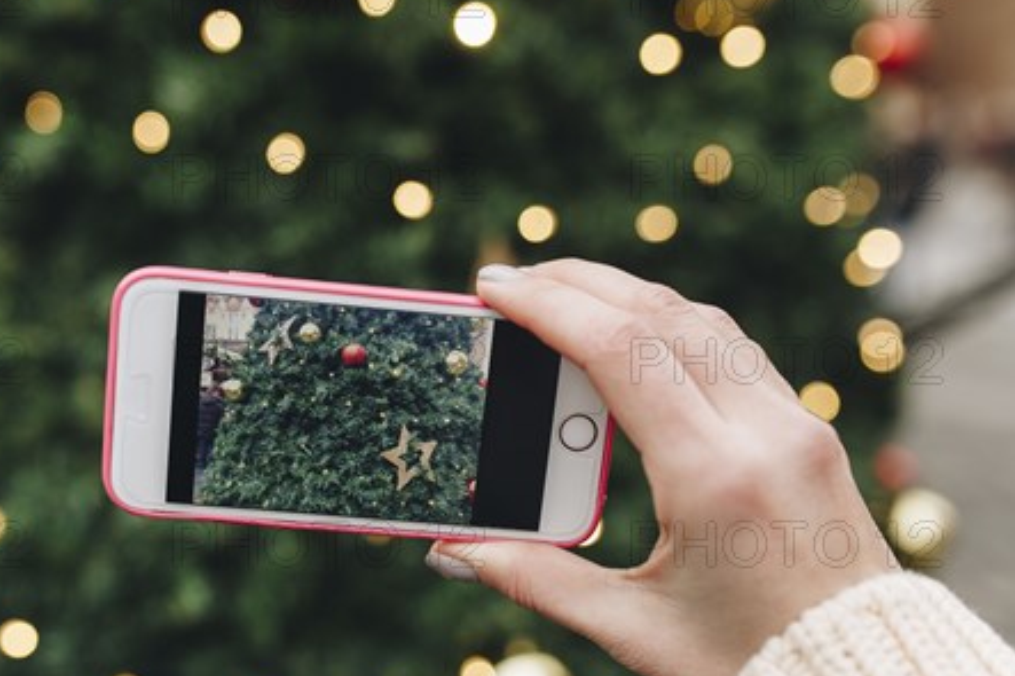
In the real world, how wide is the pink phone case at pixel x=303, y=289 in centimetres? A rough figure will do. Write numbers in words. seven centimetres
Confirm or deny: the smartphone at pixel x=344, y=411 is wider than 9 centimetres. True or false? false
From the camera, how far is the pink phone case at pixel x=303, y=289 in centimetres? A rough figure will do. Write numbers in words. thirty-six centimetres
What is the real-world size of the pink phone case at pixel x=303, y=289 at its longest in centimetres? A rough figure will do. Write numbers in words. fourteen centimetres
The smartphone at pixel x=344, y=411 length in centimetres? A rough figure will do. Write numbers in words. fourteen centimetres
